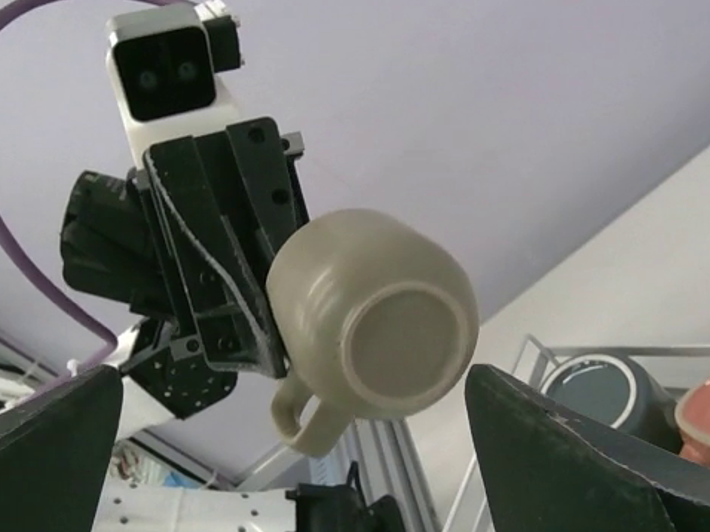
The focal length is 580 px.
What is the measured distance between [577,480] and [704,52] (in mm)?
761

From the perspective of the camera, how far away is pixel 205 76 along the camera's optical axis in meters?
0.269

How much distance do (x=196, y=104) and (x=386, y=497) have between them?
0.519 m

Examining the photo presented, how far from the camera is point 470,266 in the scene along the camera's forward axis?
78.6cm

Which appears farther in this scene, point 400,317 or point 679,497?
point 400,317

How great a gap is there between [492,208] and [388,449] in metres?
0.327

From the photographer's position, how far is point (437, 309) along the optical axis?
0.172 m

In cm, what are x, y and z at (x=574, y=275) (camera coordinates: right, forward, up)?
(25.0, 68.8, -1.2)

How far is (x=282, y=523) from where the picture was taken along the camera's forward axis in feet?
1.634

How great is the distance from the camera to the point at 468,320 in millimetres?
177

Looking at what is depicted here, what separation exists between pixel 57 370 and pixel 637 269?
0.726m

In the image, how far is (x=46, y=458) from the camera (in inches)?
3.93

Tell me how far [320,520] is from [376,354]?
1.296 feet

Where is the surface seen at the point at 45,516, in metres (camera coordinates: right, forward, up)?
(-0.056, 0.099, -0.046)

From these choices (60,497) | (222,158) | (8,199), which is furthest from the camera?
(8,199)

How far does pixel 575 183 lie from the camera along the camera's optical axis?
2.473 feet

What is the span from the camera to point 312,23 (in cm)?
61.6

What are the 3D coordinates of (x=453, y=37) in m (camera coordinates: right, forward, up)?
(0.105, 0.647, 0.245)

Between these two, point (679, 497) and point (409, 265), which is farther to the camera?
point (409, 265)

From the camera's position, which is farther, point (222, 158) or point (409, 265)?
point (222, 158)

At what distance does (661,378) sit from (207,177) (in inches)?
18.00

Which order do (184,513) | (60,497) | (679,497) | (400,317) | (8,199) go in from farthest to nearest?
(8,199) → (184,513) → (400,317) → (60,497) → (679,497)

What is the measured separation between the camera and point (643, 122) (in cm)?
73.0
